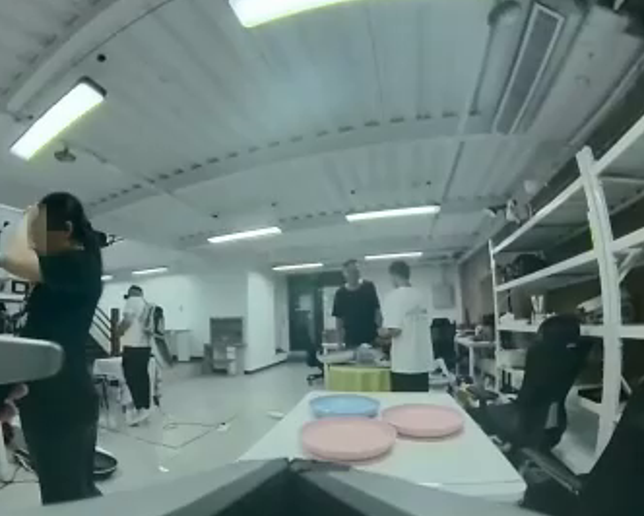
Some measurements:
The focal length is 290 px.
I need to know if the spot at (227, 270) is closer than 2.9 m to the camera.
no
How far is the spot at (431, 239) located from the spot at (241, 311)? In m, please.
Around 3.97 m.
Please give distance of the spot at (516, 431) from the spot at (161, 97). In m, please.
Just about 3.48 m.
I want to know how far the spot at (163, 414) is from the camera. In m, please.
The camera is 2.97 m from the spot at (163, 414).
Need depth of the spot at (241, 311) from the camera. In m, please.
Approximately 5.33 m.
